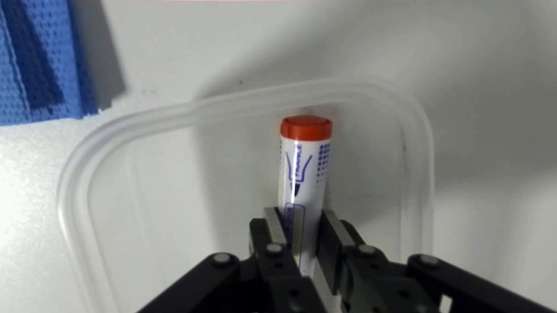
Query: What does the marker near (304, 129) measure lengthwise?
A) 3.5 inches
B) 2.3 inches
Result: B)
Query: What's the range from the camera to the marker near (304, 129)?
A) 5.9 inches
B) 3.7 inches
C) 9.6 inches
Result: A)
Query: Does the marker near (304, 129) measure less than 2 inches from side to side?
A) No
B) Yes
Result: B)
